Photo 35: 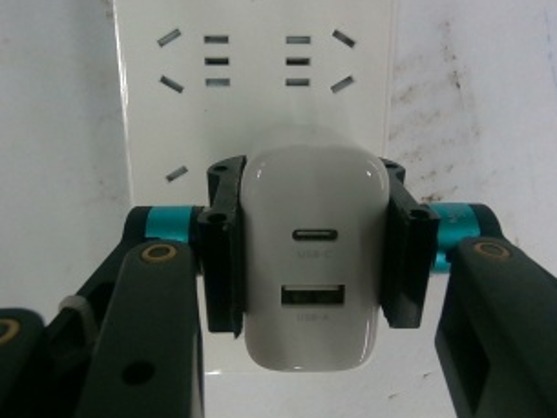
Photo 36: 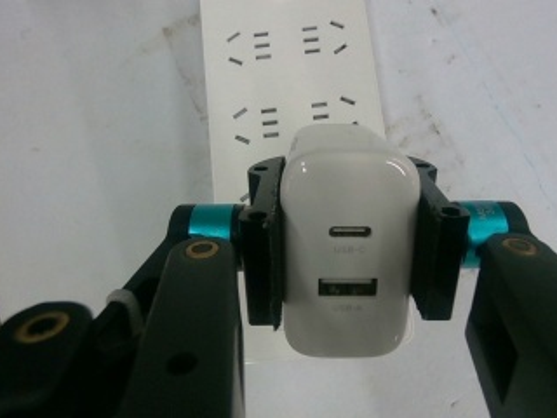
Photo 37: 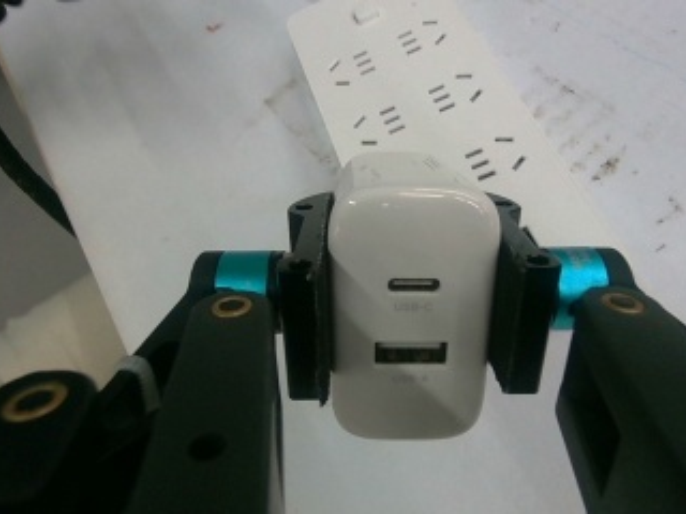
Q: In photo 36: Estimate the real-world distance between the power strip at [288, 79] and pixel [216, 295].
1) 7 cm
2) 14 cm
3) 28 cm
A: 2) 14 cm
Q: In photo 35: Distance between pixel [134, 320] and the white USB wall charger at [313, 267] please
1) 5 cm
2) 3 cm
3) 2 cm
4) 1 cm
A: 1) 5 cm
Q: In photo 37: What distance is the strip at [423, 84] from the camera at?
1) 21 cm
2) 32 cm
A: 1) 21 cm
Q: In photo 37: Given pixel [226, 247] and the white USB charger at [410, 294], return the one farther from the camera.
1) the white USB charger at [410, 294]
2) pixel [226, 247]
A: 2) pixel [226, 247]
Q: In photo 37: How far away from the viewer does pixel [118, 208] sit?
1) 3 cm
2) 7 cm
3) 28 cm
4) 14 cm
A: 3) 28 cm
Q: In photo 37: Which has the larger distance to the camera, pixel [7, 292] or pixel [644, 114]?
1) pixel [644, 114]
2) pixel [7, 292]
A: 2) pixel [7, 292]
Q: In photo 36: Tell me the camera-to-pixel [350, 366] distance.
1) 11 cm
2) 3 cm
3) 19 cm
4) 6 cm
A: 3) 19 cm
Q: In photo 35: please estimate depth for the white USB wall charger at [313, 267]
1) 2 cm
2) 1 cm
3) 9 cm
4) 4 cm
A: 3) 9 cm
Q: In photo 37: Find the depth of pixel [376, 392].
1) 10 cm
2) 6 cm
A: 1) 10 cm
